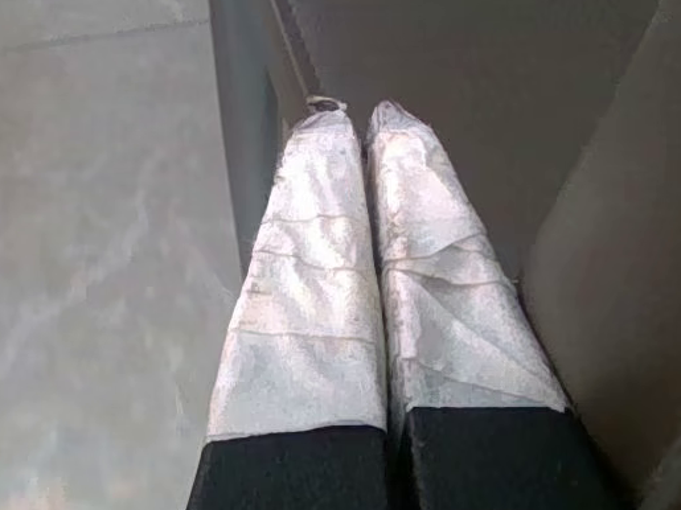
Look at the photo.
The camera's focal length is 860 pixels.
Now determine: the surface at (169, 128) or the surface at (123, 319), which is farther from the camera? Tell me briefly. Farther: the surface at (169, 128)
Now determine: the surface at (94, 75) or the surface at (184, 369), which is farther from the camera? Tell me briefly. Farther: the surface at (94, 75)
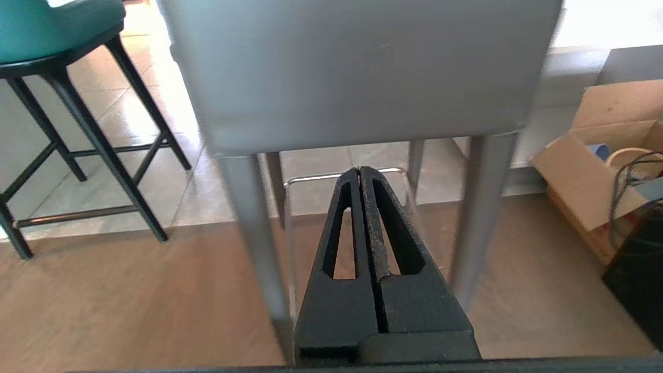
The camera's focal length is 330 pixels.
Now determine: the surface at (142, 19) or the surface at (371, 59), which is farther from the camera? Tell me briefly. Farther: the surface at (142, 19)
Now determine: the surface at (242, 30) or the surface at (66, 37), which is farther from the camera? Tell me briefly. Farther: the surface at (66, 37)
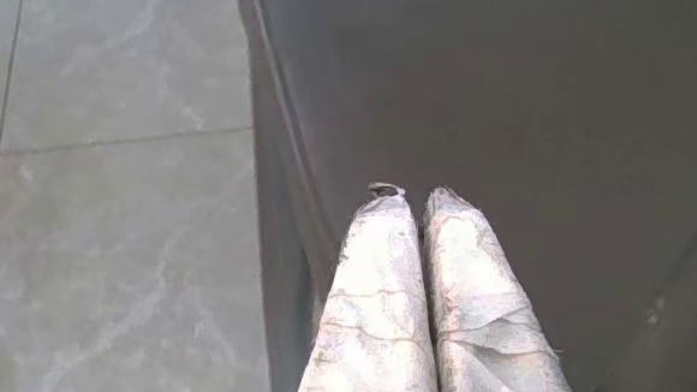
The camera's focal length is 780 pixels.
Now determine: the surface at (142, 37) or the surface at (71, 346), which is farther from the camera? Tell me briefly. Farther: the surface at (142, 37)
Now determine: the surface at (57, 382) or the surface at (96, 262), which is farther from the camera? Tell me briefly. Farther: the surface at (96, 262)
